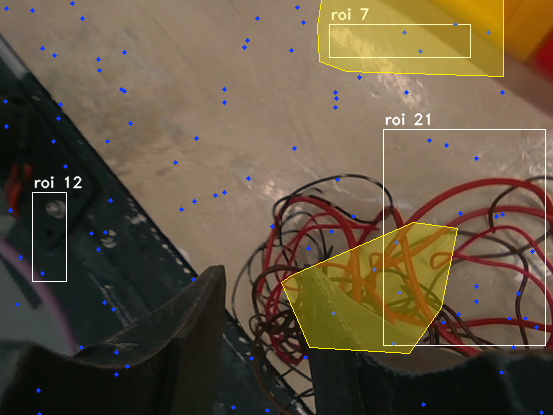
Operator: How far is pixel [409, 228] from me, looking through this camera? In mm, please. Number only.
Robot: 211
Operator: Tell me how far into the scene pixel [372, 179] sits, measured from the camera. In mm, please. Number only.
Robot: 223
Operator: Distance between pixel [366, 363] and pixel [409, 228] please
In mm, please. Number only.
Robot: 159
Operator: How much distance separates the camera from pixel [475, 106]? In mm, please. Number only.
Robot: 205
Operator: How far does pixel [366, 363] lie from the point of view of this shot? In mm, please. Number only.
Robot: 62
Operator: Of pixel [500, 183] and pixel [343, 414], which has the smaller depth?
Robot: pixel [343, 414]
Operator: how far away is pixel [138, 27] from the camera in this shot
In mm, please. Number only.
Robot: 288
